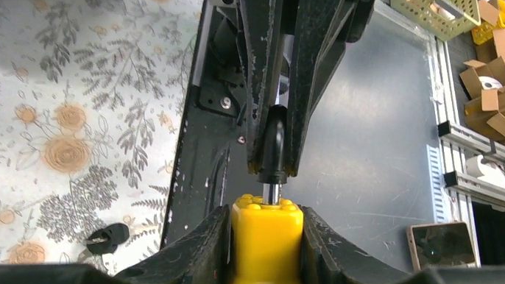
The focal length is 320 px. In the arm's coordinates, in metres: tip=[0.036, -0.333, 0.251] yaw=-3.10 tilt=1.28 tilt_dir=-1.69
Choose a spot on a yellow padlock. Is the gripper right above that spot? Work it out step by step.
Yellow padlock: pixel (267, 251)
Spot straight below the gripper: (168, 259)
Gap right in the image ≈ -0.016 m, ignoring height (the point only appears right of the landing spot because of the viewpoint)
Gap up in the image ≈ -0.021 m, ignoring height (the point only appears above the landing spot because of the viewpoint)
Image right, in the arm's axes = (cos(yaw), sin(yaw)) = (cos(-3.10), sin(-3.10)) = (-0.999, -0.042)
Image up, in the arm's axes = (-sin(yaw), cos(yaw)) = (0.042, -0.999)
Move = gap right * image right + gap up * image up = -0.016 * (-0.999, -0.042) + (-0.021) * (0.042, -0.999) = (0.015, 0.022) m
Goal = tip + move = (0.036, -0.333) + (0.015, 0.022) = (0.051, -0.311) m
Length of the move = sqrt(0.015^2 + 0.022^2) = 0.027 m
Lined up (within 0.02 m)? 0.027 >= 0.02, so no
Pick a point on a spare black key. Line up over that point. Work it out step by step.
Spare black key: pixel (105, 237)
Spot straight below the gripper: (168, 259)
Gap right in the image ≈ -0.065 m
Gap up in the image ≈ 0.018 m
Image right, in the arm's axes = (cos(yaw), sin(yaw)) = (cos(-3.10), sin(-3.10)) = (-0.999, -0.042)
Image up, in the arm's axes = (-sin(yaw), cos(yaw)) = (0.042, -0.999)
Move = gap right * image right + gap up * image up = -0.065 * (-0.999, -0.042) + 0.018 * (0.042, -0.999) = (0.066, -0.015) m
Goal = tip + move = (0.036, -0.333) + (0.066, -0.015) = (0.102, -0.348) m
Length of the move = sqrt(0.066^2 + (-0.015)^2) = 0.068 m
Lined up already (within 0.02 m)? 0.068 >= 0.02, so no
